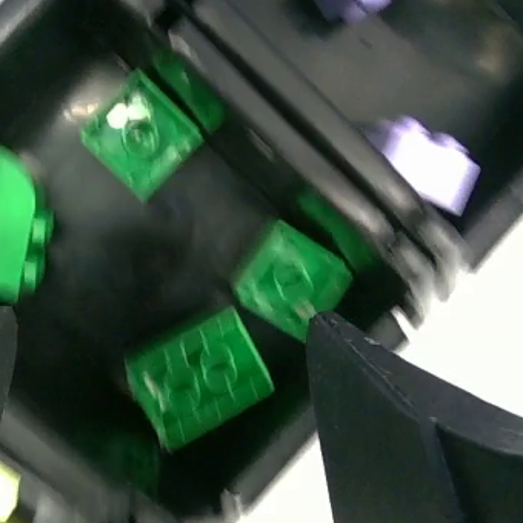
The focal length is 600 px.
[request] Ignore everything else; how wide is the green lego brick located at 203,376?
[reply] In reality, the green lego brick located at 203,376 is 1.8 inches wide.
